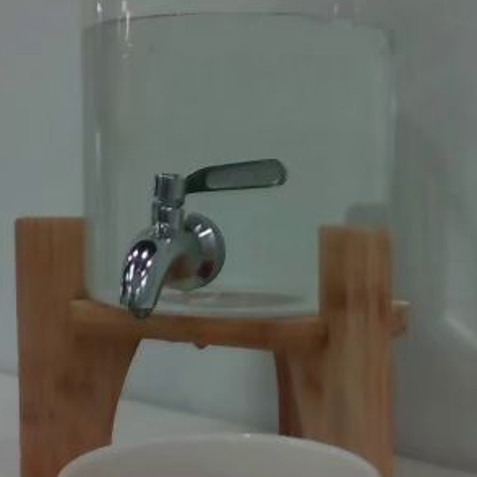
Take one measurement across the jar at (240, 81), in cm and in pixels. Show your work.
Physical size ≈ 14.2 cm
Endpoints: (83, 81), (393, 81)
Size in the image = 393 − 83 = 310 px
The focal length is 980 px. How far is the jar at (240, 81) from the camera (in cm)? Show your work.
Depth = focal length × physical size / size in the image = 980 × 14.2 / 310 = 44.9 cm
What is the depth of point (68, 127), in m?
0.749
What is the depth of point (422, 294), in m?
0.572
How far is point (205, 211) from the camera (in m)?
0.415
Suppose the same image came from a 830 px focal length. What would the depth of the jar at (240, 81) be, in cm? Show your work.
Depth = focal length × physical size / size in the image = 830 × 14.2 / 310 = 38.0 cm
